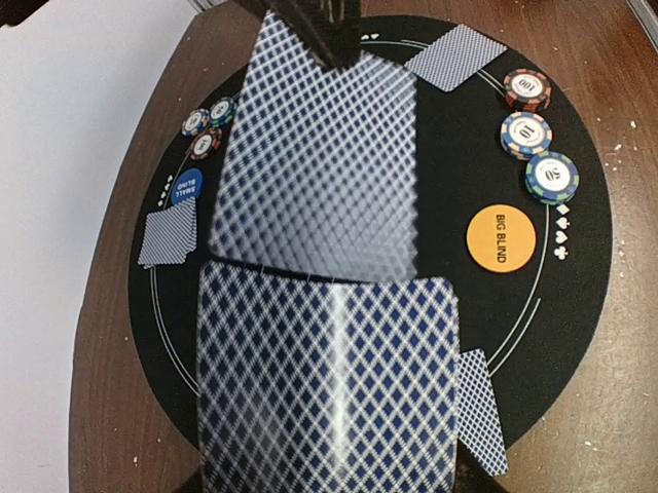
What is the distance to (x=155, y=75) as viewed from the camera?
0.497 meters

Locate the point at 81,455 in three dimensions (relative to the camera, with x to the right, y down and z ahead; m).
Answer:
(-0.346, 0.268, 0.325)

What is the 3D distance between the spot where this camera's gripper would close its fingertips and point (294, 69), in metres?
0.112

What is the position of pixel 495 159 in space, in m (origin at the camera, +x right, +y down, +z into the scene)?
(0.119, -0.074, 0.238)

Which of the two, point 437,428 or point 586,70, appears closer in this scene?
point 437,428

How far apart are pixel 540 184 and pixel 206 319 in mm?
231

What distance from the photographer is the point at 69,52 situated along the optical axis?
1.135 feet

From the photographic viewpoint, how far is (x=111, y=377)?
0.332 meters

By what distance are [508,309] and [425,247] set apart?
0.073 m

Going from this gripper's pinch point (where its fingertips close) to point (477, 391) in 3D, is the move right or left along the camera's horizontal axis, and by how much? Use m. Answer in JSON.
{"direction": "right", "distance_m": 0.088}

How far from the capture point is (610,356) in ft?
0.564

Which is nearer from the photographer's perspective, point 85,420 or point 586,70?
point 586,70

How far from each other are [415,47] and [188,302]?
0.337 meters

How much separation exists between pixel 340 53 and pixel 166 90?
50.2 cm

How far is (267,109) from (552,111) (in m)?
0.252

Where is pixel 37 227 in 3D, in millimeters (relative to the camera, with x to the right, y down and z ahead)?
(-402, -40, 341)

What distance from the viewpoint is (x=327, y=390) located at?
66 mm

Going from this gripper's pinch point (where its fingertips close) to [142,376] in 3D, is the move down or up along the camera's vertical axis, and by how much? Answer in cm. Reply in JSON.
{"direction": "down", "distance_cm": 7.3}

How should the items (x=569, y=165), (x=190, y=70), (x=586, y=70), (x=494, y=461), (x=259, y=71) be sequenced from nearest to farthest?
1. (x=259, y=71)
2. (x=494, y=461)
3. (x=569, y=165)
4. (x=586, y=70)
5. (x=190, y=70)

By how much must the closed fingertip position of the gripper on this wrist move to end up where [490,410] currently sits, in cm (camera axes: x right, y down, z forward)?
(9.5, 4.4, 9.7)

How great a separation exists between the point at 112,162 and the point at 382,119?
0.503 m

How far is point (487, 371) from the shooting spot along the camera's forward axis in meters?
0.198

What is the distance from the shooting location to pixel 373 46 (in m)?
0.320

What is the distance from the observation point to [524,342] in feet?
0.645

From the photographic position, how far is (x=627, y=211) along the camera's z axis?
0.190 metres

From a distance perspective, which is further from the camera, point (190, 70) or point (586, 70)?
point (190, 70)

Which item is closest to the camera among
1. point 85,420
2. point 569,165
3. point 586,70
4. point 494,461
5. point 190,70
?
point 494,461
